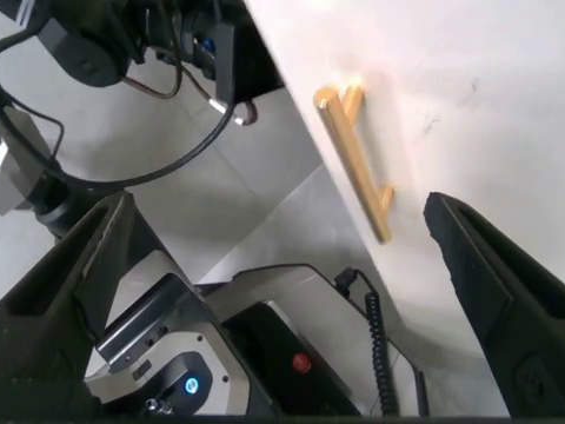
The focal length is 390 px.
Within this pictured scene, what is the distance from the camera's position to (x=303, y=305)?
68.0 cm

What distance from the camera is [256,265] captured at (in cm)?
105.9

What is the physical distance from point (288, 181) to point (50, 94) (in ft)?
2.05

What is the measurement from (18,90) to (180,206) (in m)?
0.42

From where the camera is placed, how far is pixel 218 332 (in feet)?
1.55

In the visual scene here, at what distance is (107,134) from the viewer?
2.303 ft

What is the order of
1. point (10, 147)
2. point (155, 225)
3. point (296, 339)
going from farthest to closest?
point (155, 225), point (296, 339), point (10, 147)

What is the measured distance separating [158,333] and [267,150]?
582 millimetres

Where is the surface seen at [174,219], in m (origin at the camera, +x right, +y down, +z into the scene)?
(-0.266, 0.020, 0.928)

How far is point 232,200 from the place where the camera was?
100.4 centimetres

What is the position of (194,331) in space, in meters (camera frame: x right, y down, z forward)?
(-0.109, 0.149, 0.468)

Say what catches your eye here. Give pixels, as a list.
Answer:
- handle (354,165)

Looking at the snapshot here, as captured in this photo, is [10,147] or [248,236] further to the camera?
[248,236]

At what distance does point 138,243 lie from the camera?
55.4cm

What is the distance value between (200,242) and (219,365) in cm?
62.2

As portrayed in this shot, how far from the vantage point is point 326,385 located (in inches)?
23.58

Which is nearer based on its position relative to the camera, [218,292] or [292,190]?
[218,292]

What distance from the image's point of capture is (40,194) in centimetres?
50.3
